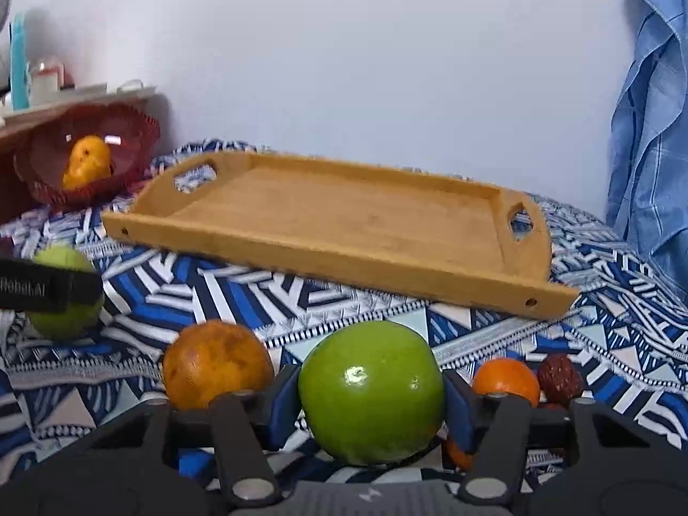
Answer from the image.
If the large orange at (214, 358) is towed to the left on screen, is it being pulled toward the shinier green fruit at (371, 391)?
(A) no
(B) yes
(A)
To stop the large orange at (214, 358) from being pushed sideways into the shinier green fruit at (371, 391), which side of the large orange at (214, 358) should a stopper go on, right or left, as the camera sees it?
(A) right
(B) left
(A)
